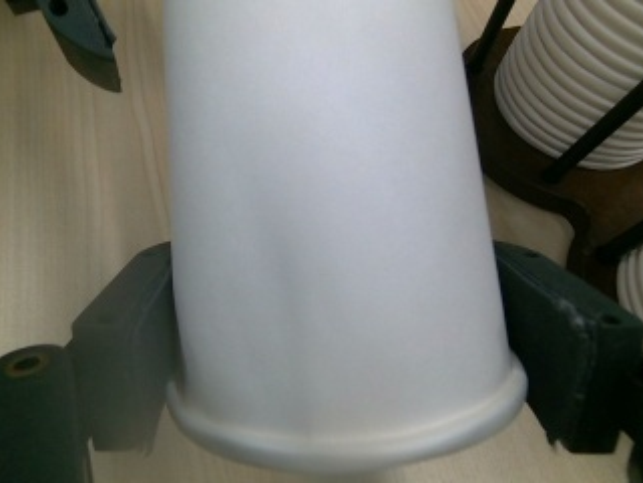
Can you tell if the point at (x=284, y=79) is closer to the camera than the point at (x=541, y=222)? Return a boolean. true
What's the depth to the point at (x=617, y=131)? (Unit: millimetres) 170 mm
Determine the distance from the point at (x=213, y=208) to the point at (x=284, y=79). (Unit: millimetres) 22 mm
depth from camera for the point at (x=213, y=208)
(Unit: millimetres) 68 mm
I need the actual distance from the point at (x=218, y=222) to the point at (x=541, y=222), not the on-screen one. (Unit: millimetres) 164 mm
